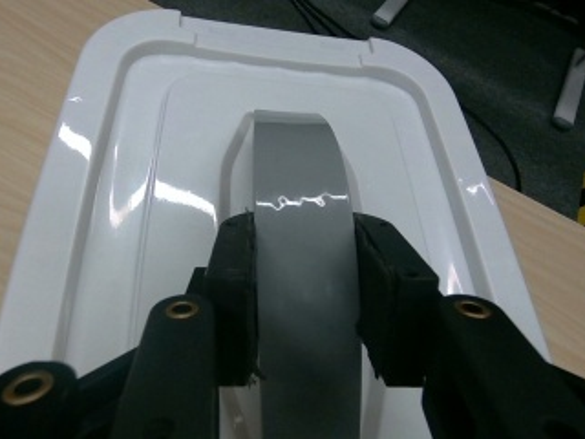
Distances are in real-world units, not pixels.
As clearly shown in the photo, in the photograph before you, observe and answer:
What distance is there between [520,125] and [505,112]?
0.067 meters

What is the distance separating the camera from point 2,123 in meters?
0.276

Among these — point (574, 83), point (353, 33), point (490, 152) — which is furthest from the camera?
point (574, 83)

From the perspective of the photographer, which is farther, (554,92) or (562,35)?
(562,35)

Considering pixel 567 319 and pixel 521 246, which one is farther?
pixel 521 246

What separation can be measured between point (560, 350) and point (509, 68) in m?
1.594

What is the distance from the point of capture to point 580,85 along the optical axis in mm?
1577

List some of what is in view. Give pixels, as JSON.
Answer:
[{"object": "grey strap handle", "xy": [297, 174]}]

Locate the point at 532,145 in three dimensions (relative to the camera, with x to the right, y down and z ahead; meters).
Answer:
(0.816, -0.252, 1.398)

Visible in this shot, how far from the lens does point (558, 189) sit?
132.4cm

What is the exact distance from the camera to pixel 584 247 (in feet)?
1.155

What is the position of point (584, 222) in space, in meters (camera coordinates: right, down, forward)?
(0.895, 0.009, 1.272)

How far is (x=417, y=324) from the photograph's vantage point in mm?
77

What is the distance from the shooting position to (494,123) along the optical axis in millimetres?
1407

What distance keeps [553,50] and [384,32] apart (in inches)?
30.39

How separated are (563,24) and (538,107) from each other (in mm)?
656

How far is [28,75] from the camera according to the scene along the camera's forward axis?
0.300 metres

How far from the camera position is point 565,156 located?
1.411 m
